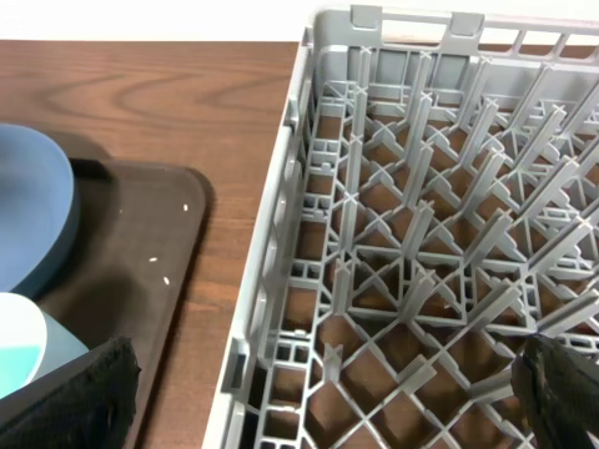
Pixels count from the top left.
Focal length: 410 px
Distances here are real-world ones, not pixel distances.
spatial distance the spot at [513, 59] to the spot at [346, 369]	13.4 inches.
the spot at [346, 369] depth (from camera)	12.0 inches.
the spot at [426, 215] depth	10.7 inches.
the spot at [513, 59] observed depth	15.5 inches.
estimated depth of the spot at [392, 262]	13.2 inches.
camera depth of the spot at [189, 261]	14.2 inches.
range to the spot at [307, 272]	13.3 inches.
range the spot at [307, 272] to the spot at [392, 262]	2.8 inches.
